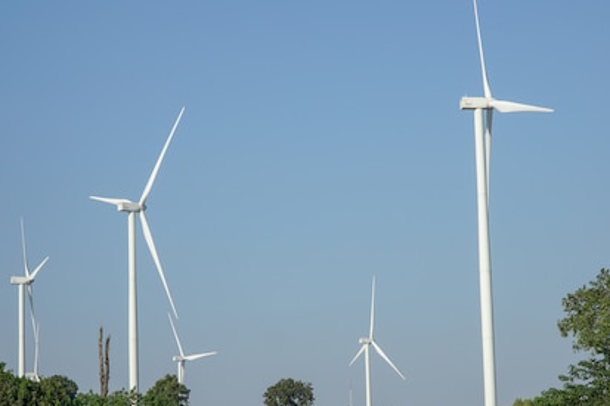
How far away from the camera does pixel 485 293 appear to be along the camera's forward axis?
49.6m

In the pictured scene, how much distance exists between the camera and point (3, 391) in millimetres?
59961

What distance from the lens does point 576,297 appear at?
48973 mm

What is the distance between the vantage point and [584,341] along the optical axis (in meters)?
48.6

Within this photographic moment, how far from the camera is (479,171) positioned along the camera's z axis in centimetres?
5156

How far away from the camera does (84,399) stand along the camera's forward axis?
63336 mm

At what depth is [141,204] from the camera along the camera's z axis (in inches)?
2761

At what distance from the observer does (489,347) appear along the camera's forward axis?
48878mm

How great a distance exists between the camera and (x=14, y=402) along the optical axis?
5977cm
